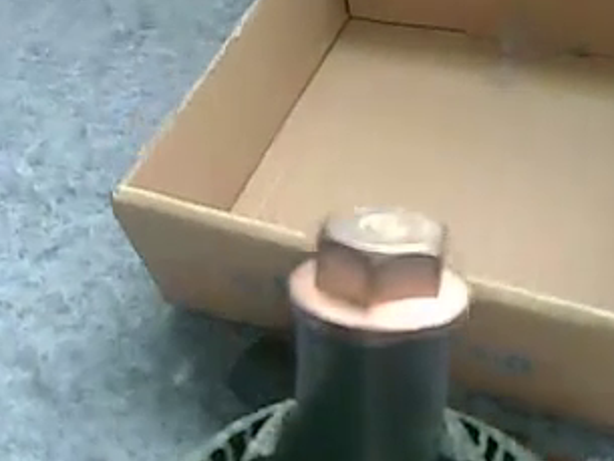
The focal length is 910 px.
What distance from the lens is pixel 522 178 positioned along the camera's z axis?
0.293 metres

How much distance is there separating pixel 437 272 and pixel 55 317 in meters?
0.218

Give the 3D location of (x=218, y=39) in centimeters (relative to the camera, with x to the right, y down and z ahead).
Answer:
(-3.4, -7.6, 37.0)

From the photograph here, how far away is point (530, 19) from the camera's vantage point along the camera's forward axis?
1.060ft

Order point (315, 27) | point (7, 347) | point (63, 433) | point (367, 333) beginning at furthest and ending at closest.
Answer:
point (315, 27)
point (7, 347)
point (63, 433)
point (367, 333)

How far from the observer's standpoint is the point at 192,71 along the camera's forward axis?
14.19 inches

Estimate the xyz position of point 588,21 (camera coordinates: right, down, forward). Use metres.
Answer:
(0.099, -0.074, 0.312)

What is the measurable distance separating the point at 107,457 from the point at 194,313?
5.0 cm

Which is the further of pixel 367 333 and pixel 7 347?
pixel 7 347

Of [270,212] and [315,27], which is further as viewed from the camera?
[315,27]

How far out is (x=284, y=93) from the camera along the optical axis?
32.3cm

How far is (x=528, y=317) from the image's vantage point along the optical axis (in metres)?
0.205

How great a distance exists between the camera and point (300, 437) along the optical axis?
0.110 meters

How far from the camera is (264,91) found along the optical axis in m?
0.310

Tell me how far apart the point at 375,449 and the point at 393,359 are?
1.3cm

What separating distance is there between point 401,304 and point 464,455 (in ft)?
0.077

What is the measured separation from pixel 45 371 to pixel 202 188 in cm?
7.2

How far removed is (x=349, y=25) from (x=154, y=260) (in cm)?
13.8

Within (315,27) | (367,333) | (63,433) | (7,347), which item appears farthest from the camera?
(315,27)

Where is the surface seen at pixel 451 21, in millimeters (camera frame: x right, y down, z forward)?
(54, -79, 339)

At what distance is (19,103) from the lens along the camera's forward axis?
36.5 cm

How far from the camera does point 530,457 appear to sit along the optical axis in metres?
0.106

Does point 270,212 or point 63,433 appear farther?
point 270,212
